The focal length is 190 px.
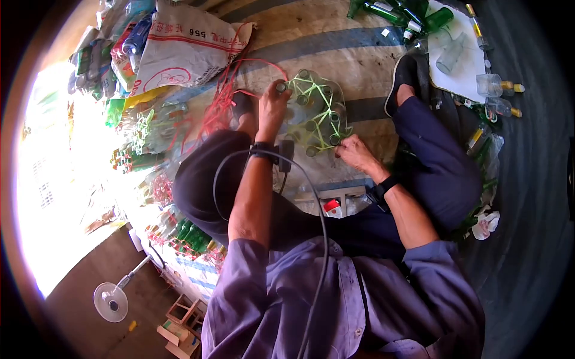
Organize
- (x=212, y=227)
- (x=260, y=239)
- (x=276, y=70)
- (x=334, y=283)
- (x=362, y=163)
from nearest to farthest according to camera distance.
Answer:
(x=334, y=283) < (x=260, y=239) < (x=212, y=227) < (x=362, y=163) < (x=276, y=70)

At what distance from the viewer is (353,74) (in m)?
0.58

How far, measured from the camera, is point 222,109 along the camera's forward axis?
27.39 inches

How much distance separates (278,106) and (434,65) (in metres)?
0.63

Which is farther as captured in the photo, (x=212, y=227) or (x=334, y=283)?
(x=212, y=227)

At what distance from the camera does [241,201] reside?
0.33m

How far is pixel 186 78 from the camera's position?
523 mm

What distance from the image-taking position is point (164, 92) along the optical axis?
72.9 centimetres

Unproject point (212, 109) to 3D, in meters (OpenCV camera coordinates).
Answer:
(-0.382, -0.307, 0.700)

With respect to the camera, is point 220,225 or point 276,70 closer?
point 220,225

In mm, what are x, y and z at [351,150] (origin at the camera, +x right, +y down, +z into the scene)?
(115, -65, 396)

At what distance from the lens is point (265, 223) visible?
0.34m

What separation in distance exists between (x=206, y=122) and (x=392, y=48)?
842 millimetres

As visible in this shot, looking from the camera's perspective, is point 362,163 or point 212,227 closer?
point 212,227

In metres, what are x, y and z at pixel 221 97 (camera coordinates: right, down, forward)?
(-0.340, -0.356, 0.686)

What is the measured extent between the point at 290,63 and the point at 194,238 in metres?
0.93

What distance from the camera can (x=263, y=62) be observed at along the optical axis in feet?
2.06

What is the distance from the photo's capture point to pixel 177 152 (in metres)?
0.84

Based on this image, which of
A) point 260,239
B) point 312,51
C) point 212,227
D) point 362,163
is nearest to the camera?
point 260,239

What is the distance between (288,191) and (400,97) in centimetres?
58.7

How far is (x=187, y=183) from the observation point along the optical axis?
0.32 m

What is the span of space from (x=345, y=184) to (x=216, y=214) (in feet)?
1.81

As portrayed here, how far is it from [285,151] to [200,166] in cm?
18.6
